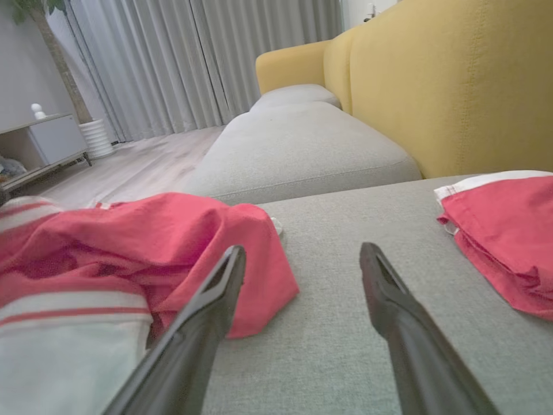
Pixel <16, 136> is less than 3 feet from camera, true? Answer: no
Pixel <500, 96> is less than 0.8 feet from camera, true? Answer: no
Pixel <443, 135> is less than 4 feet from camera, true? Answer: yes
